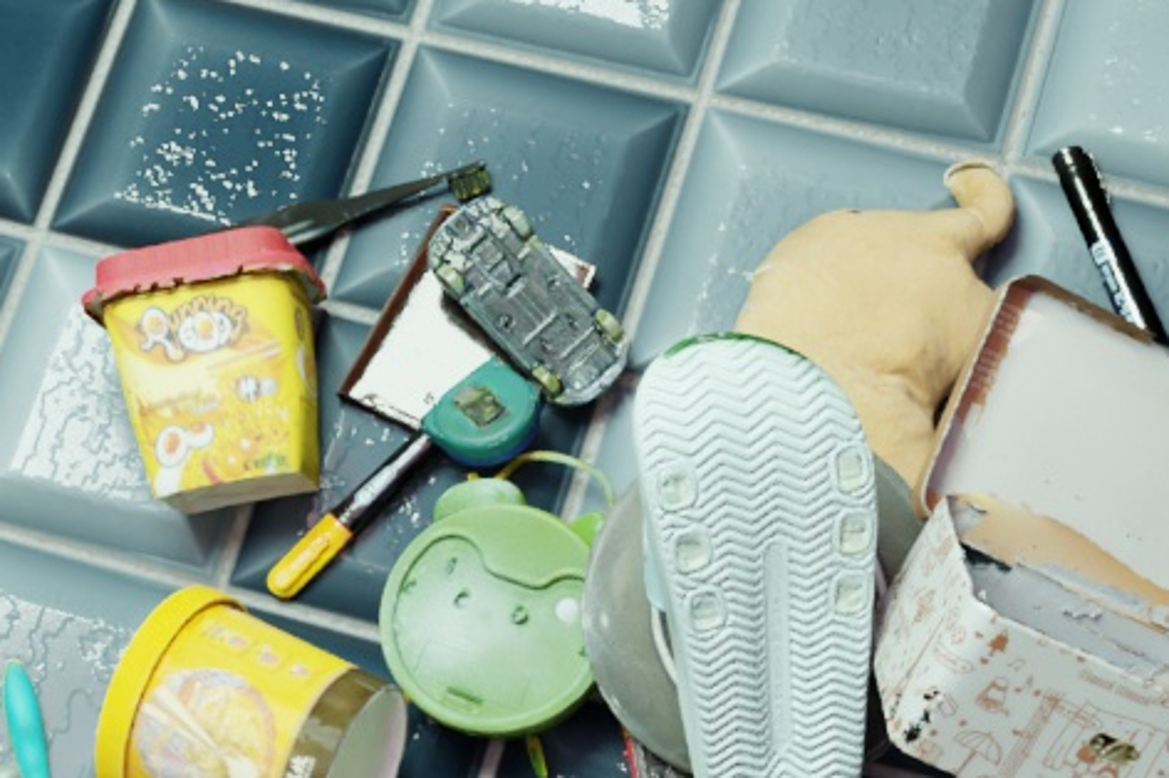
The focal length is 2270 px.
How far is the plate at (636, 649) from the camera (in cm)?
107.9
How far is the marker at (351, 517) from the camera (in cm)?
117.5
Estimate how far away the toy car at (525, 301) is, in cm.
117.3
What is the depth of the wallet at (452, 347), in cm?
120.0
